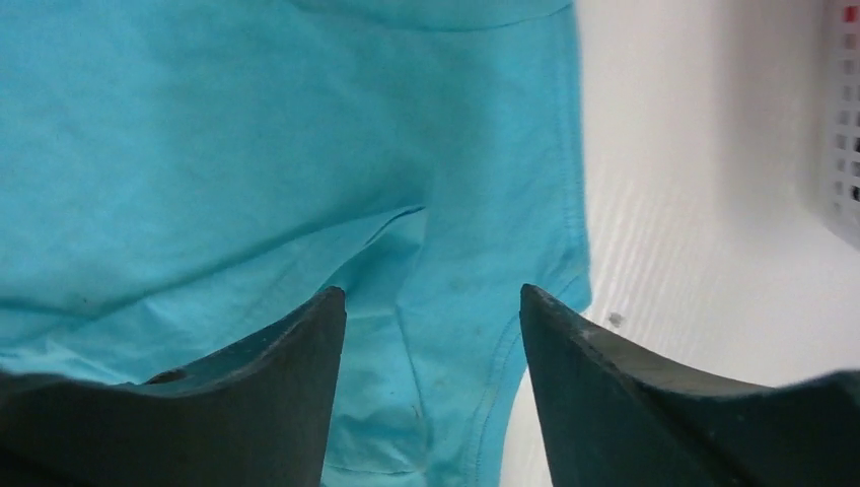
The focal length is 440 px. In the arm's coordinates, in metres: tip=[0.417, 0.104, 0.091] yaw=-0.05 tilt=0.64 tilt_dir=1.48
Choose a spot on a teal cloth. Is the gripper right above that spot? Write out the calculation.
Teal cloth: pixel (267, 149)
Where the gripper would land: (428, 242)
Offset right in the image ≈ -0.076 m
Offset up in the image ≈ 0.047 m
Image right, in the arm's axes = (cos(yaw), sin(yaw)) = (cos(-0.05), sin(-0.05)) = (0.999, -0.050)
Image up, in the arm's axes = (-sin(yaw), cos(yaw)) = (0.050, 0.999)
Move = offset right · image right + offset up · image up = -0.076 · (0.999, -0.050) + 0.047 · (0.050, 0.999) = (-0.074, 0.051) m
New position = tip + move = (0.417, 0.104) + (-0.074, 0.051) = (0.343, 0.155) m
Distance to move = √((-0.074)² + 0.051²) = 0.090 m
Lined up (within 0.02 m)? 0.090 ≥ 0.02, so no
